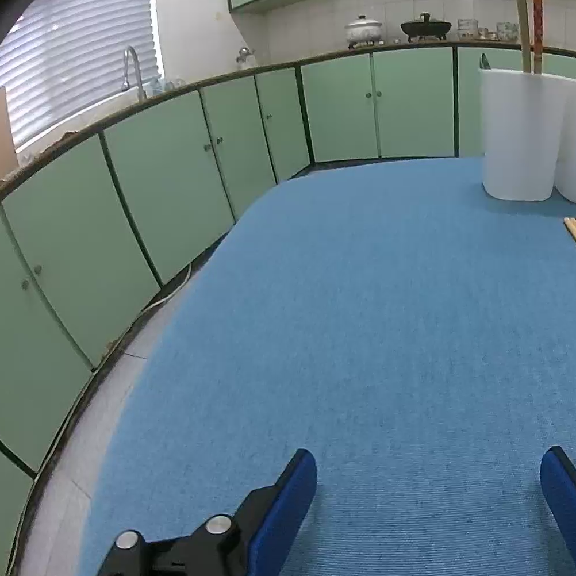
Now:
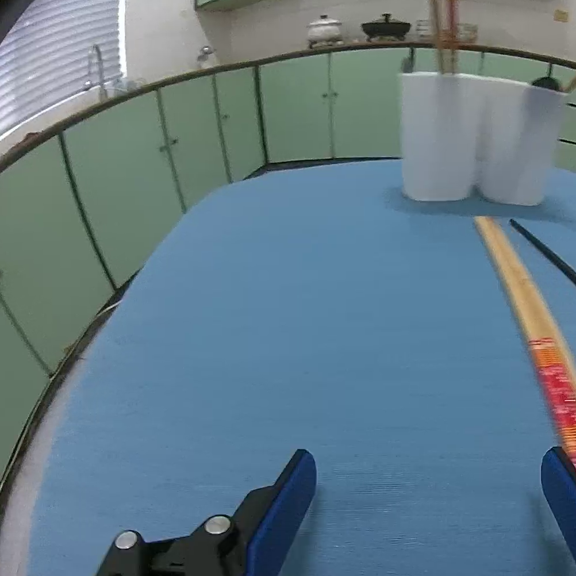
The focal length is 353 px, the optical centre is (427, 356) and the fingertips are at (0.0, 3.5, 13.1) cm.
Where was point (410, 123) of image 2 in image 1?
[494, 122]
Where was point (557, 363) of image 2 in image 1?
out of view
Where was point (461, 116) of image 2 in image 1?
[545, 116]
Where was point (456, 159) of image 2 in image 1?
[539, 159]
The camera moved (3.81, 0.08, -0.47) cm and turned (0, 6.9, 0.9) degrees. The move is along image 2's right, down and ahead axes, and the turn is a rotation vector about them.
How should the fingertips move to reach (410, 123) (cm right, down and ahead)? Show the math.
In image 1: (494, 122)
Lens distortion: too large to triangulate
Depth ≈ 25.2 cm
Right of the camera ≈ -1.5 cm
Down from the camera ≈ -19.8 cm
From the fingertips = (right, down, depth) − fingertips = (-1.5, -19.8, 25.2) − (0.0, 3.5, 13.1) = (-1.5, -23.3, 12.1) cm
Between the fingers? no
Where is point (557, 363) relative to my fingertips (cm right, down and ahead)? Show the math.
In image 1: out of view, so can't triangulate
Depth ≈ 17.5 cm
Right of the camera ≈ 6.8 cm
Down from the camera ≈ 0.3 cm
From the fingertips = (right, down, depth) − fingertips = (6.8, 0.3, 17.5) − (0.0, 3.5, 13.1) = (6.8, -3.2, 4.4) cm
Between the fingers? no
